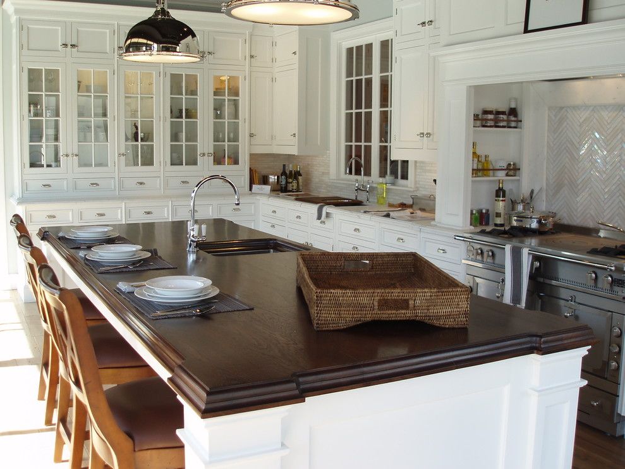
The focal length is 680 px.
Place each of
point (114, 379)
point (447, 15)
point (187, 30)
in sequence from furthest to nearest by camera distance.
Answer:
point (447, 15) → point (187, 30) → point (114, 379)

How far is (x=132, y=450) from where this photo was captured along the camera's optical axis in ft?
6.86

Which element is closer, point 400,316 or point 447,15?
point 400,316

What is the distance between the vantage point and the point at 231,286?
2.70 m

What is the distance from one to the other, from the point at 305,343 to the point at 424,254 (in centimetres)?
309

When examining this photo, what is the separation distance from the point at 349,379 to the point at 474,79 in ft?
10.6

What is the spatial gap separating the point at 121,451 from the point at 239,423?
729 mm

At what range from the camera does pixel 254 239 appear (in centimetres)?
405

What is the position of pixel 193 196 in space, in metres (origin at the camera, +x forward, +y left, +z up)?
(3.63, 0.64, 0.20)

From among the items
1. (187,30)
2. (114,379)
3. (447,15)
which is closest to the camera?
(114,379)

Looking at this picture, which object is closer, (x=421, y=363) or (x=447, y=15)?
(x=421, y=363)

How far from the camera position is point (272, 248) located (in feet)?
13.3

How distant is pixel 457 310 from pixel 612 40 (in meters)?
2.27

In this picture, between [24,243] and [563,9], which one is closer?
[24,243]

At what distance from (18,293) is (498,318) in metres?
5.89

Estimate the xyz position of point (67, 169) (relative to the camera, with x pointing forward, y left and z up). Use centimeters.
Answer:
(664, 238, 64)

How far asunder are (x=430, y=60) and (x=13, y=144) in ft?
14.0

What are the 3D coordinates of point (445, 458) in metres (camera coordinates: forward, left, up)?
(1.94, -0.38, -0.64)

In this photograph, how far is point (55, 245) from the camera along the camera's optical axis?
149 inches

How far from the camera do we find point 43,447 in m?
3.54

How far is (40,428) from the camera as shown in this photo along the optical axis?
3.76m

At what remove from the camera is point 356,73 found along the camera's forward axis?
21.9 ft

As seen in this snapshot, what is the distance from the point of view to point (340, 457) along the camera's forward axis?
1.75m
